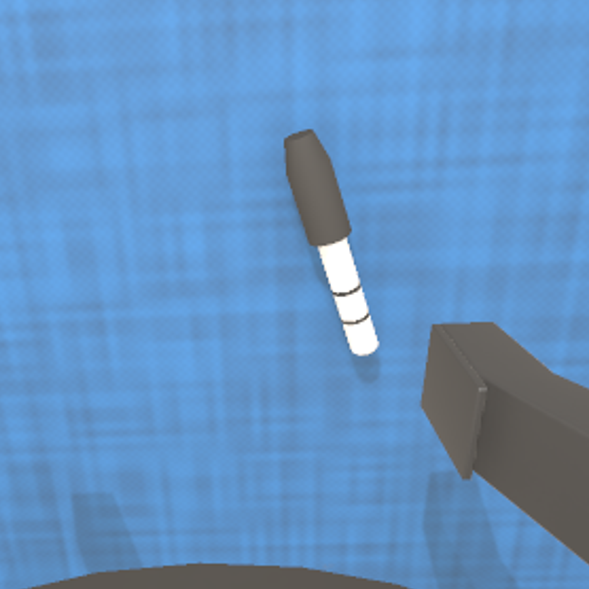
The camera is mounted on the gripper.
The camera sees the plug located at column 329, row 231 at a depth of 14.8 centimeters.
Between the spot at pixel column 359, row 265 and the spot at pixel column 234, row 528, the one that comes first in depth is the spot at pixel column 359, row 265.
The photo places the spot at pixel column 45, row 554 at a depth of 19.0 centimeters.
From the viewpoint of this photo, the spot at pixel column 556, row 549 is 20.3 centimeters away.
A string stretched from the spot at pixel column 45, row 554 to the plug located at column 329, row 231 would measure 12.6 centimeters.
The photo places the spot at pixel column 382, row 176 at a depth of 15.4 centimeters.
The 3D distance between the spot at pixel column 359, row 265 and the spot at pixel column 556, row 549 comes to 10.5 centimeters.
